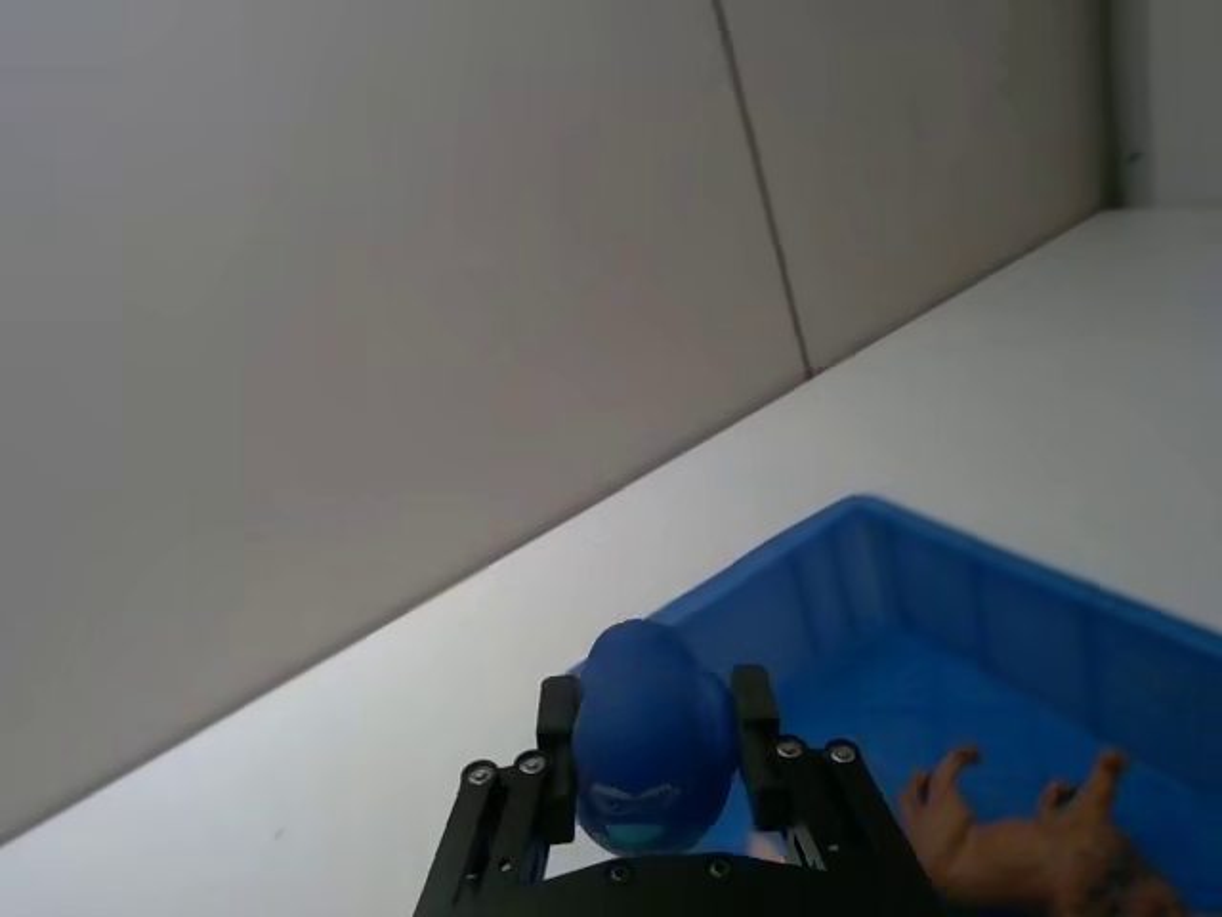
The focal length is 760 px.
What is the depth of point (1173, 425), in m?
0.441
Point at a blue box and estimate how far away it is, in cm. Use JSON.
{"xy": [913, 640], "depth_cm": 35.2}
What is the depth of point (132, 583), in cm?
44.8
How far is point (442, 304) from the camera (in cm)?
50.3
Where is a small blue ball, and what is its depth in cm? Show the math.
Location: (655, 740)
Endpoints: (573, 738), (736, 738)
Size in the image = 736 - 573 = 163 px
Actual size ≈ 3.6 cm
Distance = focal length · actual size / size in the image = 760 · 3.6 / 163 = 16.8 cm
